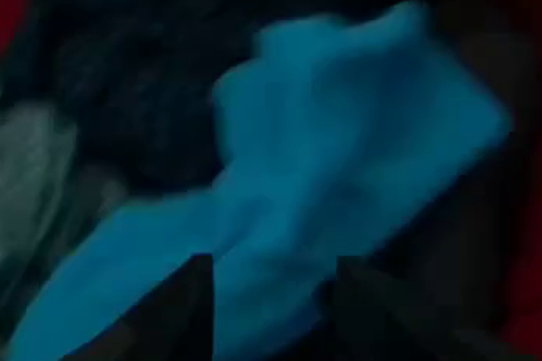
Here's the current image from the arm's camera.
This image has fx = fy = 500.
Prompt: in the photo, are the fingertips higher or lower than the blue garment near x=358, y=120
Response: lower

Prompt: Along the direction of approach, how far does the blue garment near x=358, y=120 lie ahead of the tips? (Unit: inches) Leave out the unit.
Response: 3.0

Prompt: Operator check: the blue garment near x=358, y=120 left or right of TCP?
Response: right

